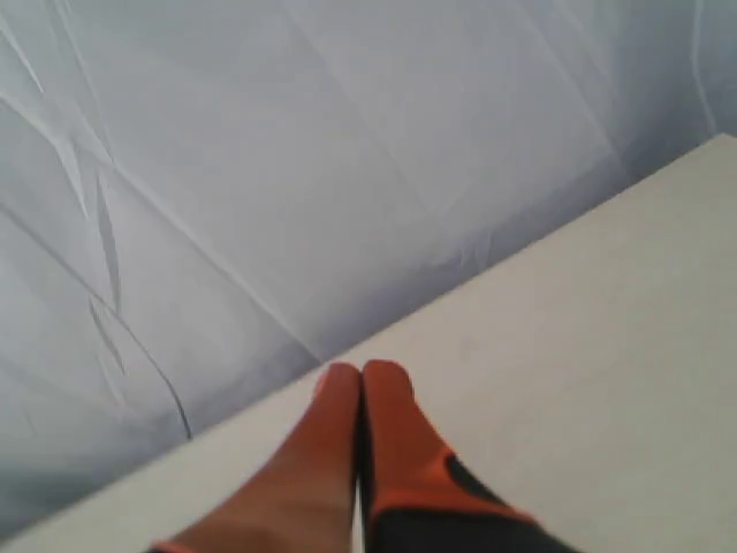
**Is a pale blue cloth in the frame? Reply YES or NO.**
YES

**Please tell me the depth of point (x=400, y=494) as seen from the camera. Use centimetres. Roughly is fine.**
7 centimetres

